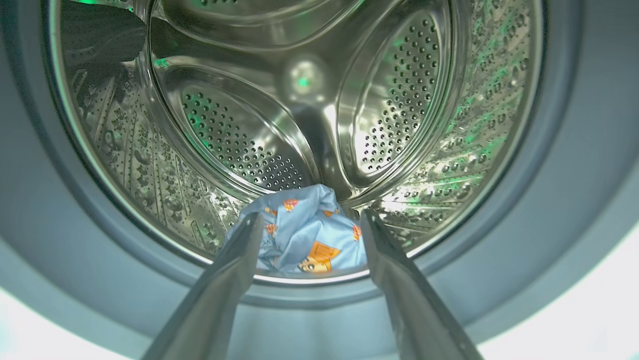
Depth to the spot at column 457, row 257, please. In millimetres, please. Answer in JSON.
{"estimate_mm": 180}
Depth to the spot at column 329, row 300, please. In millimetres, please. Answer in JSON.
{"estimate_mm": 198}
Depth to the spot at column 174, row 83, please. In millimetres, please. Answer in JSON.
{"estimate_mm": 325}
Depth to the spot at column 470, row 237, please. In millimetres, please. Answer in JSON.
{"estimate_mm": 175}
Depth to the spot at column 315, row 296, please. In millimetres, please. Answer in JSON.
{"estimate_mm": 201}
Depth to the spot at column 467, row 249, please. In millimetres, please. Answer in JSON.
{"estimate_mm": 175}
